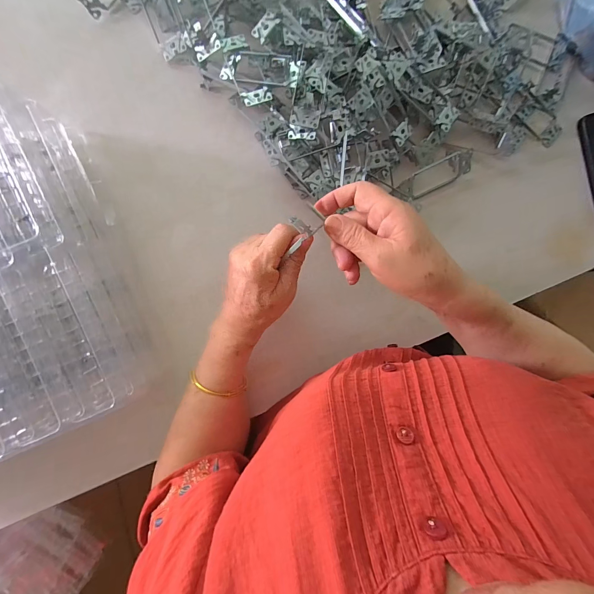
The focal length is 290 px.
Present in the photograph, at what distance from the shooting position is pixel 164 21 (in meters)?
0.374

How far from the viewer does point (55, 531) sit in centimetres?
56.4

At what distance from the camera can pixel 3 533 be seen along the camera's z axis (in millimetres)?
512

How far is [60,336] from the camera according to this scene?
28.4cm

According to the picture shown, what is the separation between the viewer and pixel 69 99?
1.219 ft

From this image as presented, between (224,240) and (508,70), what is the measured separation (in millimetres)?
443

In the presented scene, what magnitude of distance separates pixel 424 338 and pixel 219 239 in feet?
1.015

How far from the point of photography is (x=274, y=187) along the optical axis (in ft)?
1.296

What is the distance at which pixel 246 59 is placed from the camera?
37.0 centimetres

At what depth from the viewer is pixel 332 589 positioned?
0.506ft

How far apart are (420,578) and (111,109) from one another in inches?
21.62

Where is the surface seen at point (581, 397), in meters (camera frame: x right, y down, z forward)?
(0.218, 0.078, 0.230)

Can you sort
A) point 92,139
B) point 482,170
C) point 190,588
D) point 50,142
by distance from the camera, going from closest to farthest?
point 190,588 < point 50,142 < point 92,139 < point 482,170

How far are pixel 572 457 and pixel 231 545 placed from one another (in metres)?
0.229

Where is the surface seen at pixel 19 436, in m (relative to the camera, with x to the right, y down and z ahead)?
(-0.273, 0.137, 0.275)

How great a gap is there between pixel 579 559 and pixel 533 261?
38.1 cm

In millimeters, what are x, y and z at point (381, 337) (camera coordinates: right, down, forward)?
(119, 58, 416)

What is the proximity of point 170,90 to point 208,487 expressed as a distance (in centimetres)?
47.1

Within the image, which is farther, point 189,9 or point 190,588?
point 189,9

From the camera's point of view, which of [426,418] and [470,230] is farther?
[470,230]

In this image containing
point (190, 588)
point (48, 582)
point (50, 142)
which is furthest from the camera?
point (48, 582)

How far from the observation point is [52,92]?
36.6 centimetres
